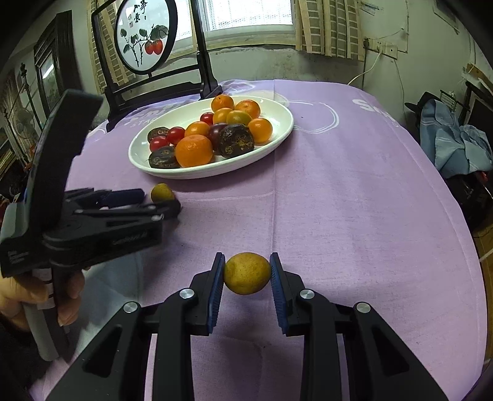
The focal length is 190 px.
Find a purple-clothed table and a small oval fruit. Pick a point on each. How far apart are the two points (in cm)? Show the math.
Purple-clothed table: pixel (354, 216), depth ≈ 15.8 cm
Small oval fruit: pixel (247, 274), depth ≈ 10.2 cm
Gap in the image plane ≈ 10.5 cm
Depth gap = 15.8 - 10.2 = 5.6 cm
Distance = √(gap in the image plane² + depth gap²) = √(10.5² + 5.6²) = 11.9 cm
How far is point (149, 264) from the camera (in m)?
0.154
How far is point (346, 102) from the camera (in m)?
0.332
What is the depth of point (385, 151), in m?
0.219
